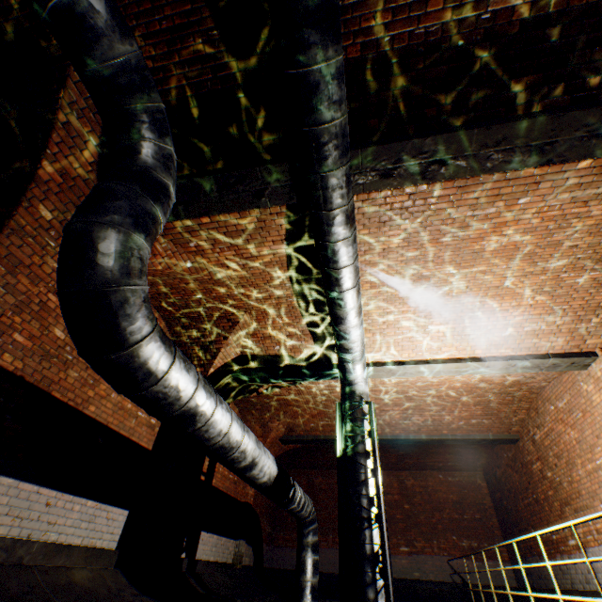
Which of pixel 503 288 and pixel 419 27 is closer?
pixel 419 27

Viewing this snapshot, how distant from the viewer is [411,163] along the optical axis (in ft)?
11.8

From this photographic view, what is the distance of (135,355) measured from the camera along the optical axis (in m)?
2.45

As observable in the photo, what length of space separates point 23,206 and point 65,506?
4.23 metres

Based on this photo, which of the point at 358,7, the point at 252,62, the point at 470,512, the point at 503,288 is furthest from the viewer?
the point at 470,512

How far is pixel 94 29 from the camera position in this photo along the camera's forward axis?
2.43m

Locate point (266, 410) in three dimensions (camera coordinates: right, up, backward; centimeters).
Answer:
(-119, -381, -1046)

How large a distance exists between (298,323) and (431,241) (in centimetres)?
319

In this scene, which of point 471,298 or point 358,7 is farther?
point 471,298

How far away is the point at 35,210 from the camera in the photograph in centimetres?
378

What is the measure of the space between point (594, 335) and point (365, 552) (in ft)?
20.0

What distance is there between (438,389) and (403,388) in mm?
989

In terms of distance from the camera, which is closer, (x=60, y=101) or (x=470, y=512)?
(x=60, y=101)

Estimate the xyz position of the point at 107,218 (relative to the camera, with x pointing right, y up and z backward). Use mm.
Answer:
(-1514, 645, -2357)

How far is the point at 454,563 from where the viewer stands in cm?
1170

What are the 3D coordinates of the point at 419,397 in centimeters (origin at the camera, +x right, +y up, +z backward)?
(363, -294, -918)

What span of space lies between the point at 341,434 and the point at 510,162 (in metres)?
5.16

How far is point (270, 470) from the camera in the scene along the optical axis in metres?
5.32

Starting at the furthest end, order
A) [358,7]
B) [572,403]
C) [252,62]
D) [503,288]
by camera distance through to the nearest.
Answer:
[572,403], [503,288], [252,62], [358,7]

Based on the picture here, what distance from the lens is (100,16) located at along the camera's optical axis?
7.92ft

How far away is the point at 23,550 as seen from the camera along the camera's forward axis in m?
3.76

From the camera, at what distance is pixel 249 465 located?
4582mm

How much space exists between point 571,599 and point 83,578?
22.2 feet
